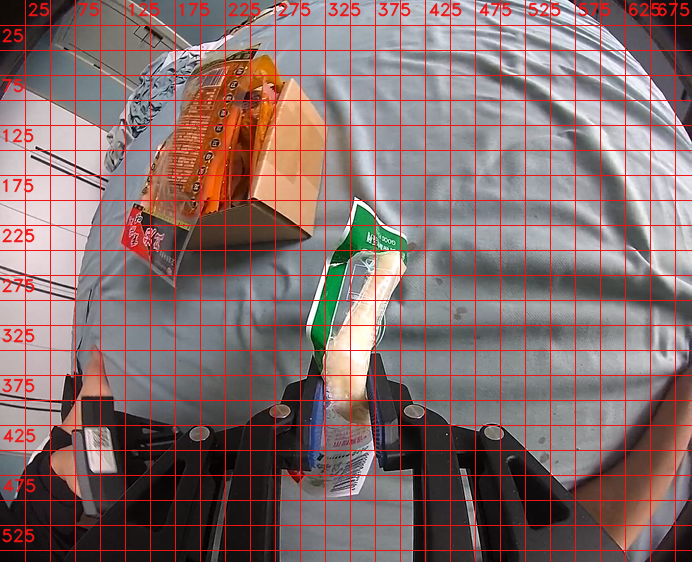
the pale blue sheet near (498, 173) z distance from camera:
163 millimeters
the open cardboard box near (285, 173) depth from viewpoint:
179 millimeters
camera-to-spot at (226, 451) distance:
61 millimeters
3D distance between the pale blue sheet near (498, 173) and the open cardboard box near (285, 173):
154 millimeters
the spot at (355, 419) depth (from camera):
98 millimeters
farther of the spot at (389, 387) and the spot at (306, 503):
the spot at (306, 503)
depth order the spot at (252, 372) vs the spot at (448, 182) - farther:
the spot at (252, 372)
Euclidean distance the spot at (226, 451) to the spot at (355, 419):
52 millimeters
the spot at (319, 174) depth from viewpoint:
223 millimeters
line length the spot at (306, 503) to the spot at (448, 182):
279 millimeters
